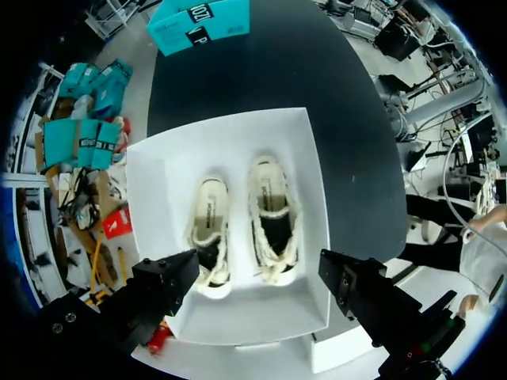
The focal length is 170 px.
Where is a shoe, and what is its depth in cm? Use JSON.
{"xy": [275, 213], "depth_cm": 27.4}
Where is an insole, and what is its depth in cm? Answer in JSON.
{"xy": [211, 197], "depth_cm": 32.7}
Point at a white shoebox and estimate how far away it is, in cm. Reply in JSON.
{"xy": [169, 162], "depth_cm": 34.4}
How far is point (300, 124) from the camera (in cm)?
24.4
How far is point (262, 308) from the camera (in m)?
0.312
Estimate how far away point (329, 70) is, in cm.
35.4
